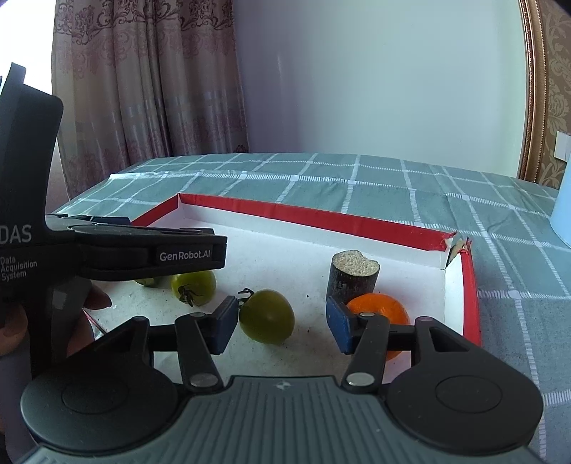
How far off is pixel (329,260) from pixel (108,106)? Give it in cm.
The distance is about 92.8 centimetres.
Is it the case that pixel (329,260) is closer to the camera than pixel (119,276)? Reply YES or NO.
NO
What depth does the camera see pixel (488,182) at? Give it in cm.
That's 39.3 centimetres.
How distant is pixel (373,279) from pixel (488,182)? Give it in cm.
Somewhere around 42.3 centimetres.
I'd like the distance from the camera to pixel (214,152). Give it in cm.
118.8 centimetres.
